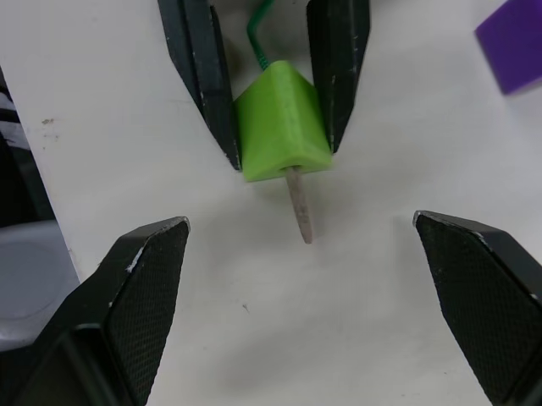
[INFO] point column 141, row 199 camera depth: 0.12 meters
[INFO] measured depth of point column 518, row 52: 0.11 meters
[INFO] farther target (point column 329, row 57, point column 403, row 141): point column 403, row 141
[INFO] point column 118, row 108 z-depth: 0.12 meters
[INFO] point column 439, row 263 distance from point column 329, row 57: 0.07 meters
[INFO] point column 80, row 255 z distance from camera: 0.12 meters
